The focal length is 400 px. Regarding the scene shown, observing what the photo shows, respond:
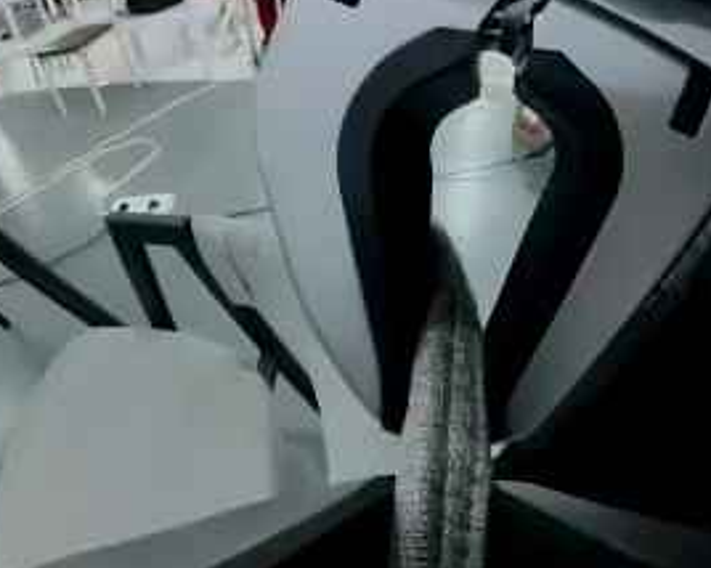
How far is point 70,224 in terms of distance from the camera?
5.009 feet

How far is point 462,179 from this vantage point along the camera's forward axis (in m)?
1.538

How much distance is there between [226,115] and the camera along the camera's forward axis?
77.17 inches

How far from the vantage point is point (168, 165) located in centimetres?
169.7

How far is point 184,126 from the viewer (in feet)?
6.318

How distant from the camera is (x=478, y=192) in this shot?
1480 mm

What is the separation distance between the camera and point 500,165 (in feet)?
5.227

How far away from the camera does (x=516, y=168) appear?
1.581m

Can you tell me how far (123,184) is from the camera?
1.645 metres
